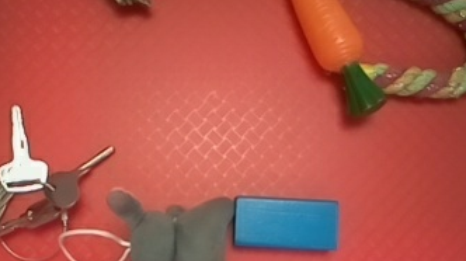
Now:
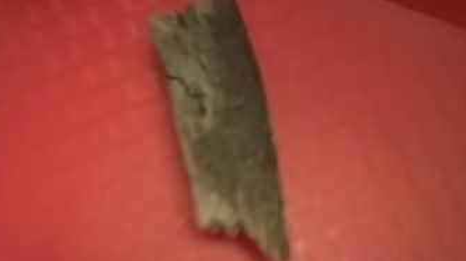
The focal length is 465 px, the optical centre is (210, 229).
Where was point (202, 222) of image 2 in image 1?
[118, 0]
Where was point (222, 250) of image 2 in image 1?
[132, 20]
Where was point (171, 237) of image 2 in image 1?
[112, 23]
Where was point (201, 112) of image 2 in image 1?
out of view
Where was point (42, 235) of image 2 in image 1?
[65, 41]
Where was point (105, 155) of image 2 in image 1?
[76, 5]
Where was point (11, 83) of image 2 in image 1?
out of view
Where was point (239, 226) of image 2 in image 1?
out of view
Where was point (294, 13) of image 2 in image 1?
out of view
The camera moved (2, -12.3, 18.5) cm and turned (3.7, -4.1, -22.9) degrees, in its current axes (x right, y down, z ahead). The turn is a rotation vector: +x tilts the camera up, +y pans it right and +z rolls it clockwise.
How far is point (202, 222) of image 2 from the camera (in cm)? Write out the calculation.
Same point in image 1: (118, 0)
Lens distortion: too large to triangulate
Estimated depth ≈ 9.9 cm
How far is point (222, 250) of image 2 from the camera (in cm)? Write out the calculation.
Same point in image 1: (132, 20)
Lens distortion: small
Corrected for the turn = (132, 20) rotated by (-3.7, 4.1, 22.9) degrees = (245, 48)
Disparity in y = 48 - 250 = -202 px
Pixels from centre = 48 - 229 = -181 px
Depth = (focal length * move down - pixels from centre * move ahead) / disparity = (465 * (-12.3) - (-181) * 18.5) / (-202) = (-5719.5 - (-3348.5)) / (-202) = -2371 / (-202) = 11.7 cm
